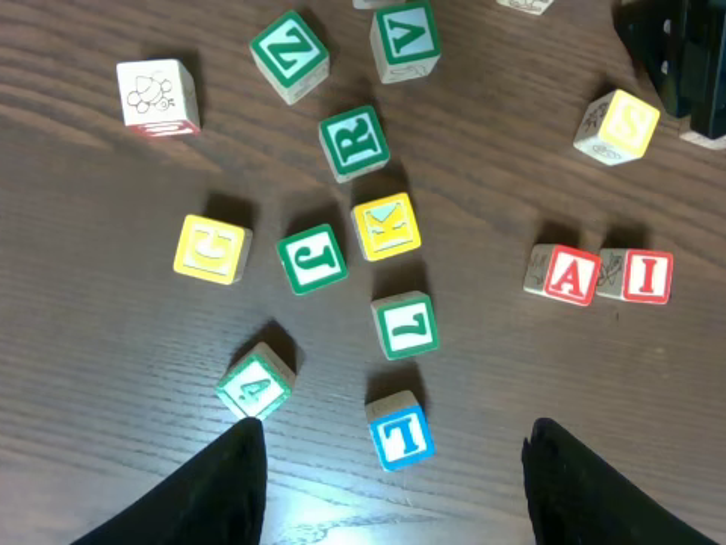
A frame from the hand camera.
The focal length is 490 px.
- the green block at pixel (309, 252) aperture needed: 1.2 inches.
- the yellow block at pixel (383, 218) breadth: 1.2 inches.
